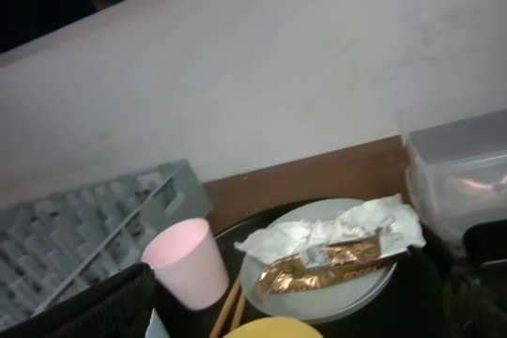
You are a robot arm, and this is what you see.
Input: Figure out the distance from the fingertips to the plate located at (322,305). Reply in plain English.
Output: About 23.3 cm straight-line.
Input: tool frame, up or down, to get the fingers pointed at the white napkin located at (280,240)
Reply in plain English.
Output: The gripper should go down.
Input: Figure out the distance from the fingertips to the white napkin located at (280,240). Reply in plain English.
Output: About 28.7 cm straight-line.
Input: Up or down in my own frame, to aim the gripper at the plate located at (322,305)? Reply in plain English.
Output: Shift down.
